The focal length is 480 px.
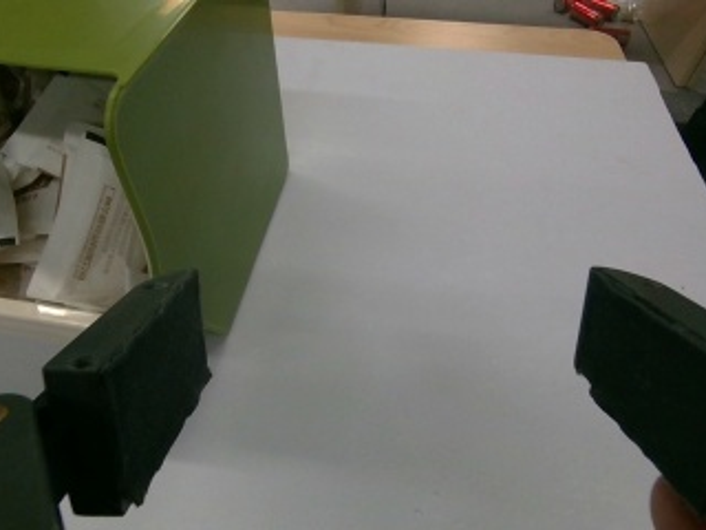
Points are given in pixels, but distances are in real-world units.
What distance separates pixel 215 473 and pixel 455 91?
295 millimetres

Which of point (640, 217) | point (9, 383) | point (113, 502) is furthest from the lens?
point (640, 217)

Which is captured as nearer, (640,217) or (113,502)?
(113,502)

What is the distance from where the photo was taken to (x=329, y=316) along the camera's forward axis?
0.747ft

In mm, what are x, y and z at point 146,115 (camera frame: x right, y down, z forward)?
(-56, -41, 130)

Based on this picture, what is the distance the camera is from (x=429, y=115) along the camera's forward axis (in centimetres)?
33.0

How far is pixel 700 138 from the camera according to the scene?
50.26 inches

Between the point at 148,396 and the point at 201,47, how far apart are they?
12.8 centimetres

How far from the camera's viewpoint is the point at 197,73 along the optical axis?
0.515ft

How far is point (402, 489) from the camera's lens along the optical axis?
0.590 ft

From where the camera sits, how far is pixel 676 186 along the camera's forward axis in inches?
11.23

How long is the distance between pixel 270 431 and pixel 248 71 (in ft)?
0.50

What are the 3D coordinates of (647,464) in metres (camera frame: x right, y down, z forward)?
(0.114, 0.078, 0.185)

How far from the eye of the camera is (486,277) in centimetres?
24.3

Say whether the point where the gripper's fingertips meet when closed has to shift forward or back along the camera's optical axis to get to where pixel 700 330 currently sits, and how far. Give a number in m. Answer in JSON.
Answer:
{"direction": "back", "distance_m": 0.044}

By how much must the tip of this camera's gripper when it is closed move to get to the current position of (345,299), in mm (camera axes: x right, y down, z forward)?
(-12, 10, 122)

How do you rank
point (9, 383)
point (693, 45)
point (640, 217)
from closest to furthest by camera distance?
1. point (9, 383)
2. point (640, 217)
3. point (693, 45)

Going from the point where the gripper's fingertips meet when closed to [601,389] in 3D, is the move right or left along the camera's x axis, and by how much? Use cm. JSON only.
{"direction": "right", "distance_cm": 3.6}

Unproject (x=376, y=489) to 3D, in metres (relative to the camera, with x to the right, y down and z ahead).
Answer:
(0.009, 0.084, 0.180)

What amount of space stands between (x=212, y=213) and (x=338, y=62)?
0.24 m

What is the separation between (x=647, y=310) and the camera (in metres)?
0.08

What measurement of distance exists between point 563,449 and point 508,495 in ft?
0.10

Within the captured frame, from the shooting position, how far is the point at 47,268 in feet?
0.53

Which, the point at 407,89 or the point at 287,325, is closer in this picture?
the point at 287,325

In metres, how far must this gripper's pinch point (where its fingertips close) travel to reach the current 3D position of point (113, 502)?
0.07

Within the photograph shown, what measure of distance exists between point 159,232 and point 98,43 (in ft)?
0.18

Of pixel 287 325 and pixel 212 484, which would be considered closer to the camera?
pixel 212 484
